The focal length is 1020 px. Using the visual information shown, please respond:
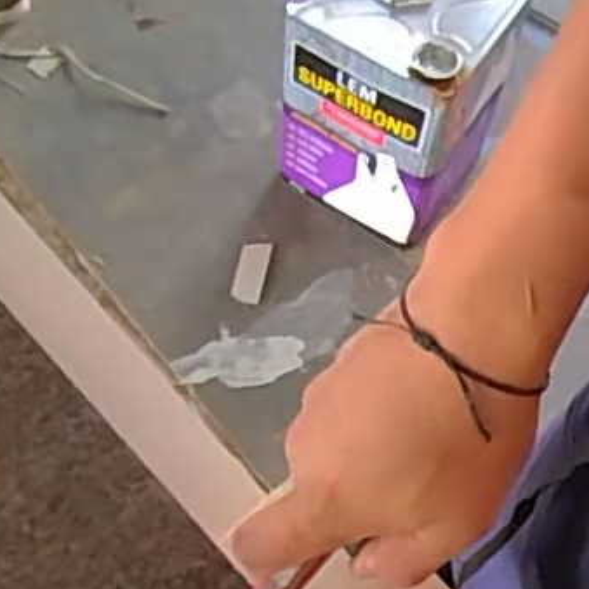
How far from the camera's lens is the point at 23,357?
1.493ft

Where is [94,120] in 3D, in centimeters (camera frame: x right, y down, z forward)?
(-29.6, -25.8, 153.7)

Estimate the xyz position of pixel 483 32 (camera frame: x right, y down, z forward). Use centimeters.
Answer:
(22.4, -30.9, 120.2)

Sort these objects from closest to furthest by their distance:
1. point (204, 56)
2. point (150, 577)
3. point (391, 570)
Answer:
point (391, 570), point (150, 577), point (204, 56)

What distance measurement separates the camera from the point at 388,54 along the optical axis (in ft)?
3.85

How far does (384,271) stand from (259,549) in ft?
3.51

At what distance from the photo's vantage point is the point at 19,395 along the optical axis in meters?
0.45

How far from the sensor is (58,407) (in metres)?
0.45

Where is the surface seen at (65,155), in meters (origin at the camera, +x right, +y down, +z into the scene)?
(-0.335, -0.203, 1.514)

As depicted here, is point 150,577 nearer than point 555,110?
No

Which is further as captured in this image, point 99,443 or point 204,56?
point 204,56

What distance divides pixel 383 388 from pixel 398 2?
3.170ft

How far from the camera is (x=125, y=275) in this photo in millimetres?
1433

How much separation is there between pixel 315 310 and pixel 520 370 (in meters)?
1.08

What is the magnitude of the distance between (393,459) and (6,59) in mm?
1378

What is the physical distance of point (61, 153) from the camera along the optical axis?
151.3cm

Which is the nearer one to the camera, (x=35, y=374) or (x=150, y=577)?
(x=150, y=577)

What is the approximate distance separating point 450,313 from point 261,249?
1115 millimetres

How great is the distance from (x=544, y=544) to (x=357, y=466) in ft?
0.73

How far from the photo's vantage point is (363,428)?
337 mm

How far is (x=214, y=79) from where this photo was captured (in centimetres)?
156.3

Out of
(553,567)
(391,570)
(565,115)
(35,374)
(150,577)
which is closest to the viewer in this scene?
(565,115)

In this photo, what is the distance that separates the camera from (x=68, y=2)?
5.322 ft
